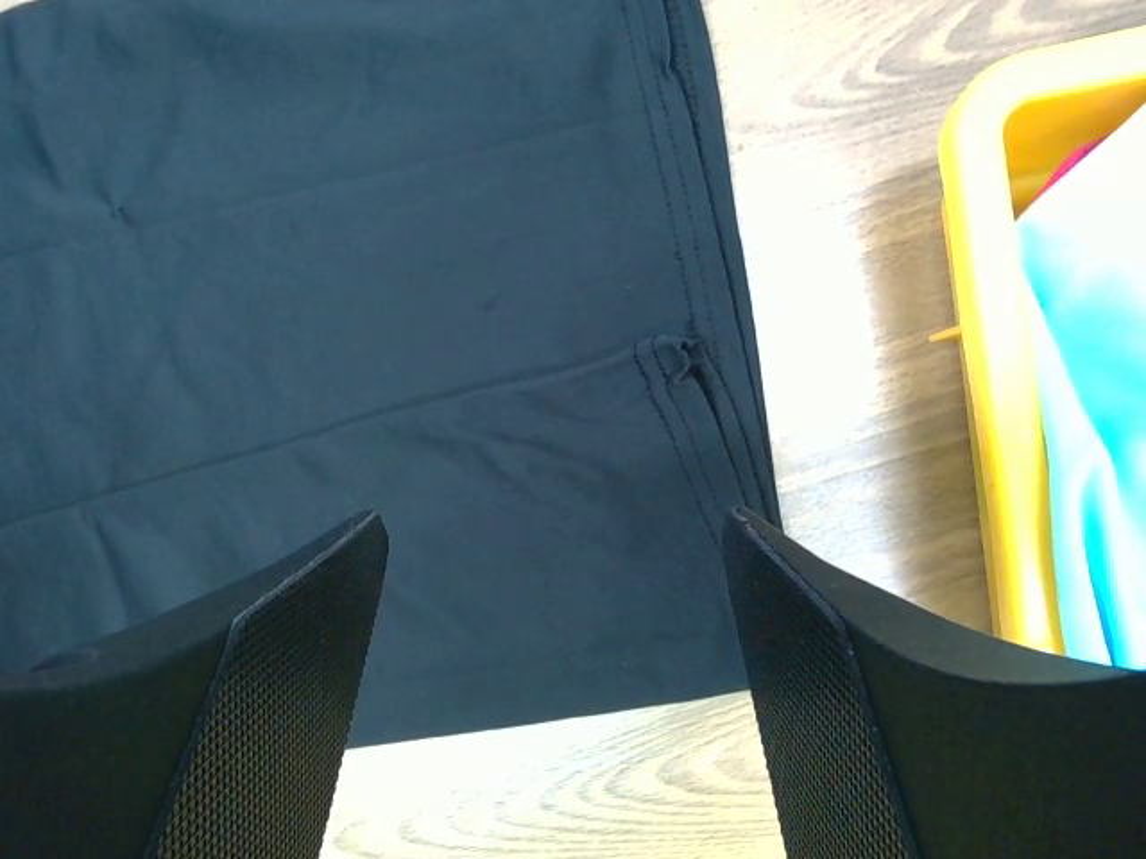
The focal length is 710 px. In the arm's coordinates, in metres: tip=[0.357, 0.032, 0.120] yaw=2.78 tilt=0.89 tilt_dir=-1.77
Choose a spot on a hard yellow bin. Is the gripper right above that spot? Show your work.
Hard yellow bin: at (1041, 102)
Going straight down, the gripper lands at: (621, 489)
Offset right in the picture ≈ 0.113 m
Offset up in the picture ≈ 0.099 m
Picture right, in the arm's axes = (cos(yaw), sin(yaw)) = (cos(2.78), sin(2.78)) = (-0.935, 0.354)
Picture up, in the arm's axes = (-sin(yaw), cos(yaw)) = (-0.354, -0.935)
Move = offset right × picture right + offset up × picture up = 0.113 × (-0.935, 0.354) + 0.099 × (-0.354, -0.935) = (-0.141, -0.053) m
Target = tip + move = (0.357, 0.032) + (-0.141, -0.053) = (0.216, -0.021) m
Length of the move = √((-0.141)² + (-0.053)²) = 0.151 m
Lined up (within 0.02 m)? 0.151 ≥ 0.02, so no
